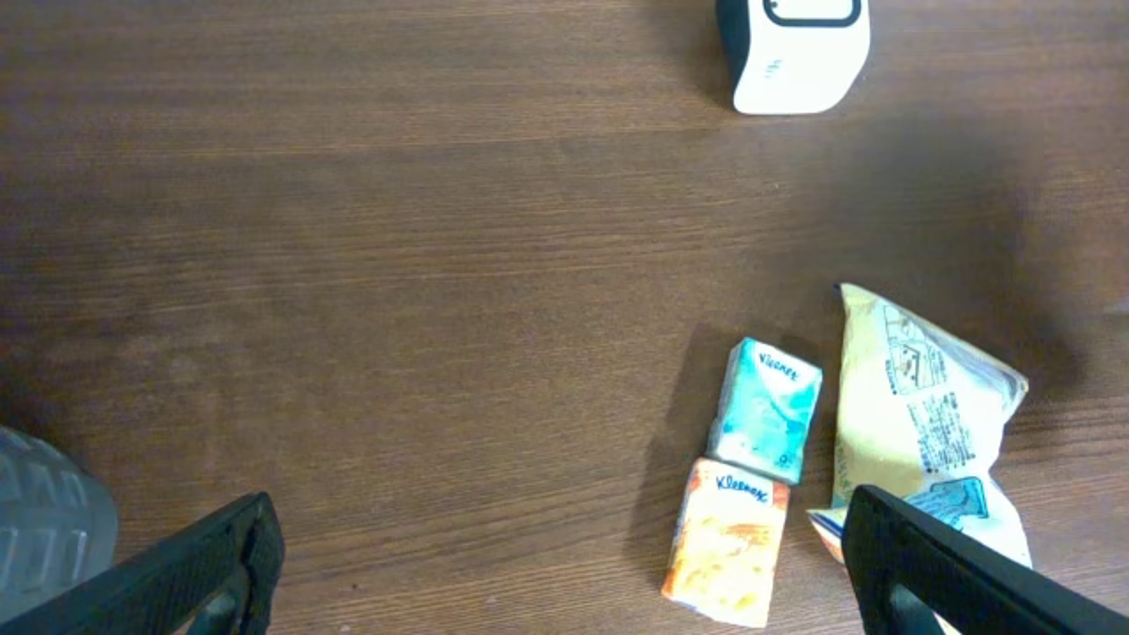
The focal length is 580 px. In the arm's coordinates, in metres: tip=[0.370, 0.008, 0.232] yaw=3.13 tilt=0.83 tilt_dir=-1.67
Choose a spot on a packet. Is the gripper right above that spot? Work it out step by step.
Packet: pixel (734, 503)
Spot straight below the gripper: (523, 536)
Offset right in the picture ≈ 0.114 m
Offset up in the picture ≈ 0.017 m
Picture right, in the arm's axes = (cos(yaw), sin(yaw)) = (cos(3.13), sin(3.13)) = (-1.000, 0.012)
Picture up, in the arm's axes = (-sin(yaw), cos(yaw)) = (-0.012, -1.000)
Move = offset right · picture right + offset up · picture up = 0.114 · (-1.000, 0.012) + 0.017 · (-0.012, -1.000) = (-0.114, -0.016) m
Target = tip + move = (0.370, 0.008) + (-0.114, -0.016) = (0.256, -0.008) m
Length of the move = √((-0.114)² + (-0.016)²) = 0.115 m
Lined up (within 0.02 m)? 0.115 ≥ 0.02, so no
